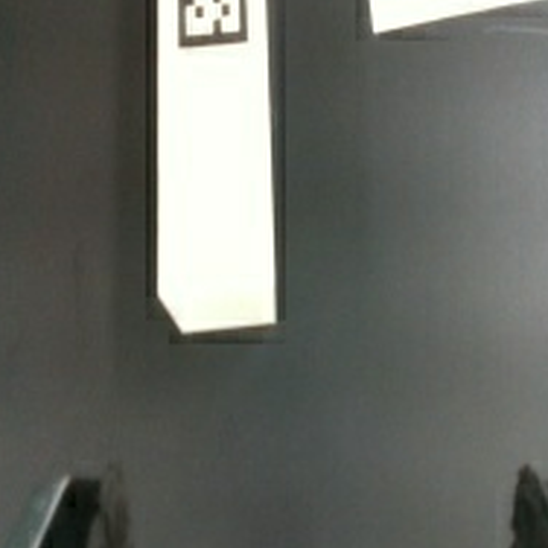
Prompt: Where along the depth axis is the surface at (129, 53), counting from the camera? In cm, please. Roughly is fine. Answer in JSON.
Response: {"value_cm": 17}

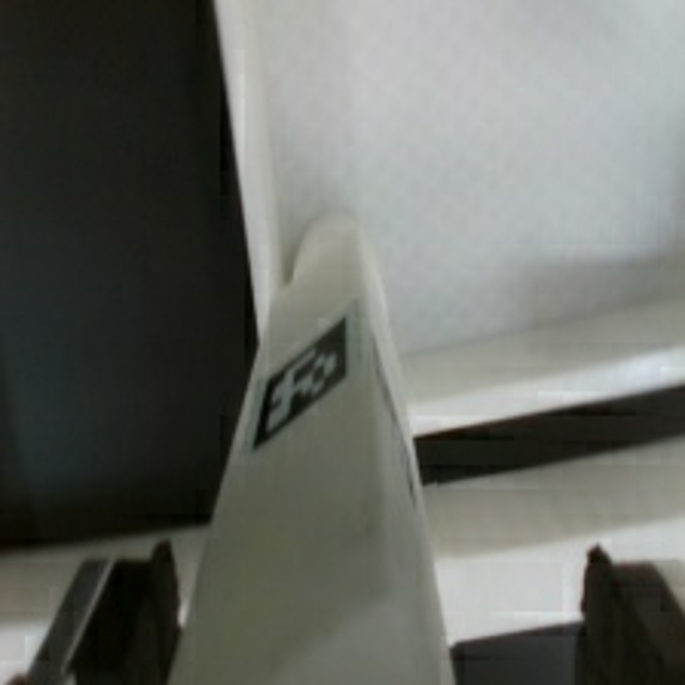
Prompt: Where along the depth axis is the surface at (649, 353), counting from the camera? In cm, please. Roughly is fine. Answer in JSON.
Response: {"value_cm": 19}

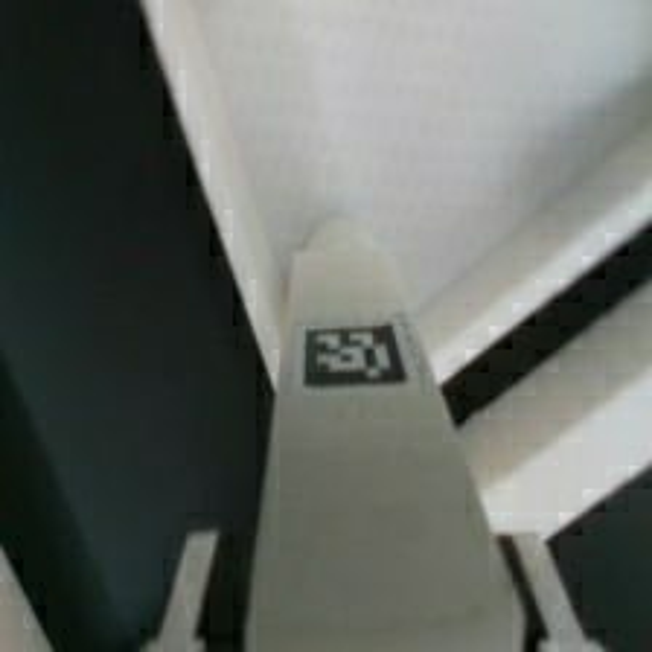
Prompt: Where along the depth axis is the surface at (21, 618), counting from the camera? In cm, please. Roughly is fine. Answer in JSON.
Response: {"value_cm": 21}

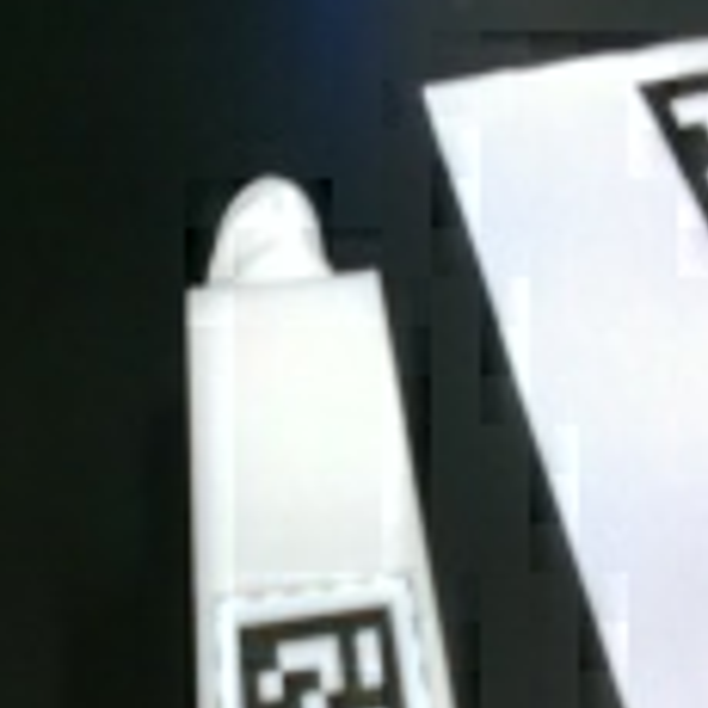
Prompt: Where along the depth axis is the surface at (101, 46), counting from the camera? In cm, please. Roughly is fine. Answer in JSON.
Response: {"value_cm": 25}

